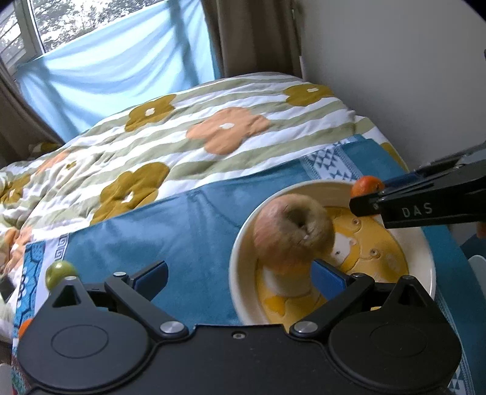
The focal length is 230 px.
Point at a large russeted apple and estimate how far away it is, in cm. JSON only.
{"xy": [292, 228], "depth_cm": 17.3}
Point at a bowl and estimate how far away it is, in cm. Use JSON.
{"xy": [331, 192], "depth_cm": 24.4}
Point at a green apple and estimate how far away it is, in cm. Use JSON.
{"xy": [59, 269], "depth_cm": 20.8}
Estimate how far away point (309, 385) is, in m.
0.039
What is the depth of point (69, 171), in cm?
78.3
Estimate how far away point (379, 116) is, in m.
0.778
